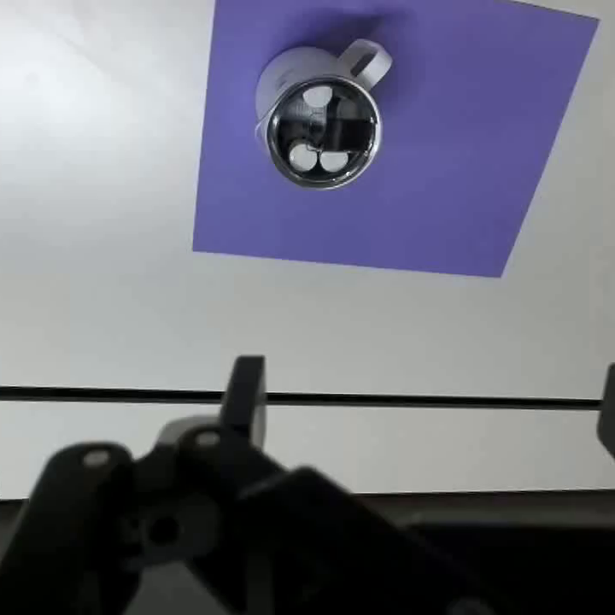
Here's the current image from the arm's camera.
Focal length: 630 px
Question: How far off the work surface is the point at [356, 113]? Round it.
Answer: About 4 in.

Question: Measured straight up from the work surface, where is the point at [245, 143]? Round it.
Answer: About 0 in.

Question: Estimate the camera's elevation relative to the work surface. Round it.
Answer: About 21 in.

